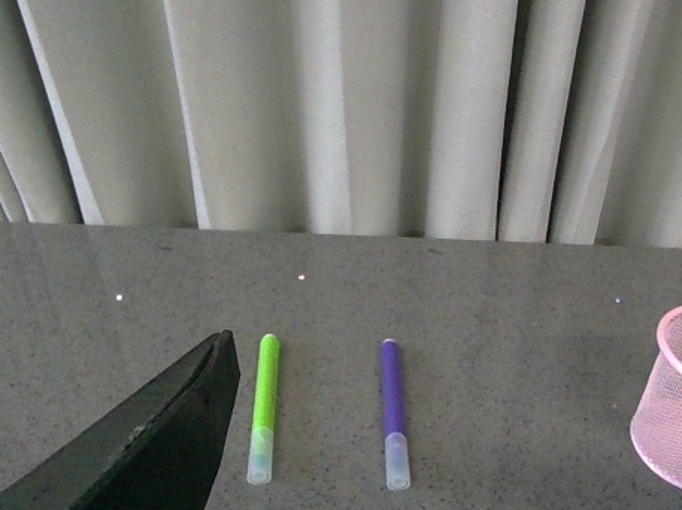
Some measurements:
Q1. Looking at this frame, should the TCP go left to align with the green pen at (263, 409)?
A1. yes

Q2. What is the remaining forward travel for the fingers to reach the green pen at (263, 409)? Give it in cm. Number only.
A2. 23.1

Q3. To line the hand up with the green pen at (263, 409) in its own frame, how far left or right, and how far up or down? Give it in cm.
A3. left by 11.8, down by 25.7

